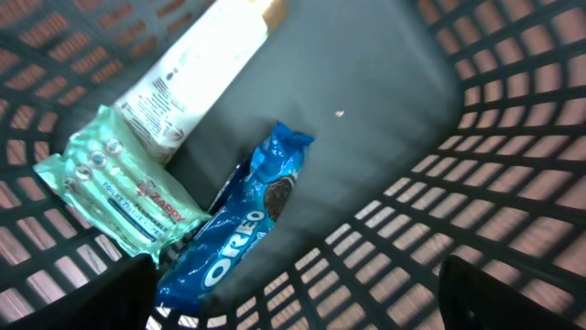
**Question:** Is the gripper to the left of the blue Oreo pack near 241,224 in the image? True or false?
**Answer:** false

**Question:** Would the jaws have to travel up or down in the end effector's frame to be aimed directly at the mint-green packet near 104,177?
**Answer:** down

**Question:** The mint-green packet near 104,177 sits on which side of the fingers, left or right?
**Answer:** left

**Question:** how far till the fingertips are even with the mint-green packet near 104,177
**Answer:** 0.132 m

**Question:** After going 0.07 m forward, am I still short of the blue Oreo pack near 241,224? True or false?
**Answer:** true

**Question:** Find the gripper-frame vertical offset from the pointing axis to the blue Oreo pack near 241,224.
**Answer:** down by 0.089 m

